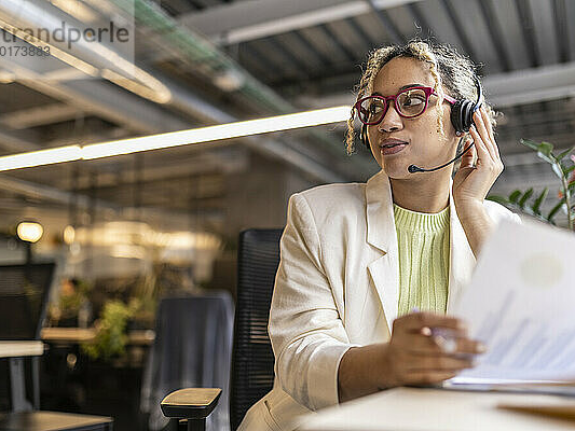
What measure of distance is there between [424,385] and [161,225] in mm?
9562

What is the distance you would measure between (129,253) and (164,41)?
5.26m

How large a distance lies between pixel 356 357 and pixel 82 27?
4091 mm

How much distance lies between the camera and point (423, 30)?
17.6 feet

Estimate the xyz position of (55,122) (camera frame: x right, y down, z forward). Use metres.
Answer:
(-2.71, -1.09, 7.54)

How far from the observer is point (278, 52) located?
251 inches

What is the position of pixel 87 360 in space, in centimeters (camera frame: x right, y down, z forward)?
(-154, 112, 497)

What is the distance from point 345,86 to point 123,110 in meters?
2.32

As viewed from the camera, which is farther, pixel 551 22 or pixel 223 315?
pixel 551 22

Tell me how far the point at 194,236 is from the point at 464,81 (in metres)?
9.02

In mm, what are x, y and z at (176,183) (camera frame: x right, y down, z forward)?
(-1797, -515, 10399)

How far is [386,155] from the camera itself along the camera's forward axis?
4.42 ft

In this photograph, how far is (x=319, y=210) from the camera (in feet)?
4.40

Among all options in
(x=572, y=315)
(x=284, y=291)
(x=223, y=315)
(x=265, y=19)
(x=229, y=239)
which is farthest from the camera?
(x=229, y=239)

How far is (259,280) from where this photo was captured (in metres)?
1.74

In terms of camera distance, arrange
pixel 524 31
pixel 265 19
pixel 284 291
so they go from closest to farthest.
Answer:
pixel 284 291 < pixel 265 19 < pixel 524 31

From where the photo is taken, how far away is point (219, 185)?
10186 millimetres

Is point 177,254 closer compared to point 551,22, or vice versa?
point 551,22

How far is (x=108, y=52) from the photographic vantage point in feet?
15.2

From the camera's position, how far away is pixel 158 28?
14.5 ft

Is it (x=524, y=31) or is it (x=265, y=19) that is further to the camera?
(x=524, y=31)

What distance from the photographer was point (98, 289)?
8.73 meters

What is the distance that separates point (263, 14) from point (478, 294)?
4428 mm
